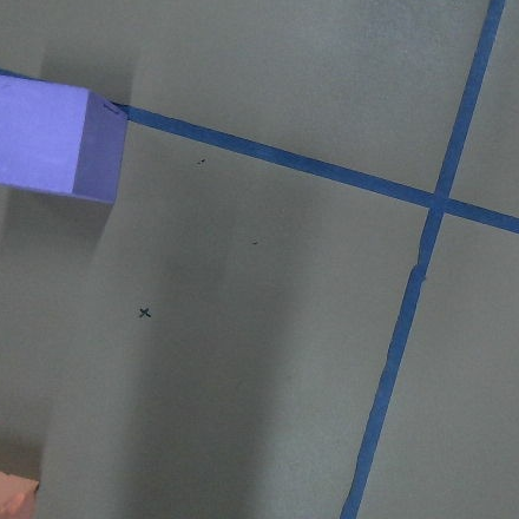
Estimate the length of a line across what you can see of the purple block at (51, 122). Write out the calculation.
Actual span ≈ 6.0 cm
Edge pixels: (41, 191), (58, 84)
Span in the image = √((58 − 41)² + (191 − 84)²) = 108 px
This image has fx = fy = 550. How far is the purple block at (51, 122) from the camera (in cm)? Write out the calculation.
Depth = focal length × actual span / span in the image = 550 × 6.0 / 108 = 30.6 cm
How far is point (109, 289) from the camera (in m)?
0.358
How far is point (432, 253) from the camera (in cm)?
36.3
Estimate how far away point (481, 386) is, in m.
0.361
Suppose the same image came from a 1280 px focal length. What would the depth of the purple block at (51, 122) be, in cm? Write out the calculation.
Depth = focal length × actual span / span in the image = 1280 × 6.0 / 108 = 71.1 cm
